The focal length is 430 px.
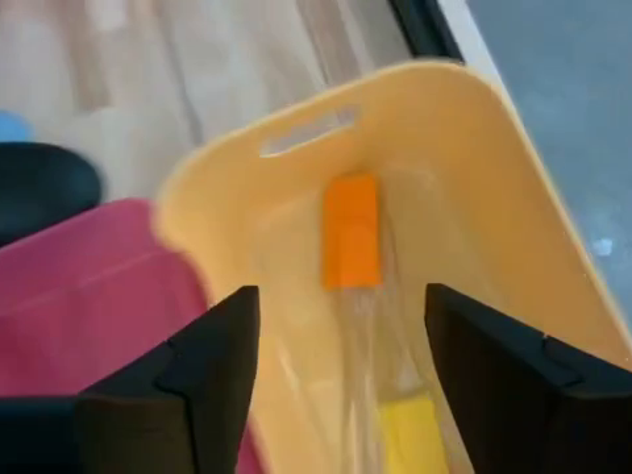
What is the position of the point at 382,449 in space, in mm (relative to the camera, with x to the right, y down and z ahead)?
(34, 109, 220)

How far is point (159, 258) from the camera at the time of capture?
0.805 ft

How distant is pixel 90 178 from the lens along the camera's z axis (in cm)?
26.1

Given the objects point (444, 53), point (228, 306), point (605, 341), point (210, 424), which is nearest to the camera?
point (210, 424)

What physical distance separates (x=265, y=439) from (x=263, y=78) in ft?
0.659

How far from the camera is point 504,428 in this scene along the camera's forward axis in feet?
0.246

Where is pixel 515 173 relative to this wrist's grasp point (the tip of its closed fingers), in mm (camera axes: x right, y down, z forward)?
(70, -43, 62)

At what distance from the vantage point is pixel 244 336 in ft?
0.282

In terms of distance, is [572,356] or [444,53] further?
[444,53]

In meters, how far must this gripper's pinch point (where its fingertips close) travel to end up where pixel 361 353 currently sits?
0.127

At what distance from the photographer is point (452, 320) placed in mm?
92

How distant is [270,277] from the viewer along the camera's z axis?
0.239 metres

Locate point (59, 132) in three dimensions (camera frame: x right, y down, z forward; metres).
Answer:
(-0.165, -0.067, 0.272)

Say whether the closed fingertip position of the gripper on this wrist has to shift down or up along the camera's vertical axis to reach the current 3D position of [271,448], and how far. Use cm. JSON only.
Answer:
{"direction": "down", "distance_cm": 7.3}

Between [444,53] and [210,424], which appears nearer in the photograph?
[210,424]

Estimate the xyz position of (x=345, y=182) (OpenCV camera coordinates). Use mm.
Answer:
(16, -29, 233)

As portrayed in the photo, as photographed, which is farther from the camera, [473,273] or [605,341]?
[473,273]

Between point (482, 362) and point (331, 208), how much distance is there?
158 millimetres

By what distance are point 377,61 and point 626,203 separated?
2.841 ft

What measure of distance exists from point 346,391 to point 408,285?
0.065 m

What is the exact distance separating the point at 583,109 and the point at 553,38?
174 millimetres

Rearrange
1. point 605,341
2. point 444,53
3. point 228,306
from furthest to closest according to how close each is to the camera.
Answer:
1. point 444,53
2. point 605,341
3. point 228,306

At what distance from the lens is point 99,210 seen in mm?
256

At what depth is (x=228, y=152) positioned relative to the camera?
17.9cm

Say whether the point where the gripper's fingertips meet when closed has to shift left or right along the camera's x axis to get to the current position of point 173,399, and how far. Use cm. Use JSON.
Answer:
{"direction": "left", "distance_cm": 2.8}

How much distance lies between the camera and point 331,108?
0.177 m

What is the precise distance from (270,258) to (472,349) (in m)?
0.165
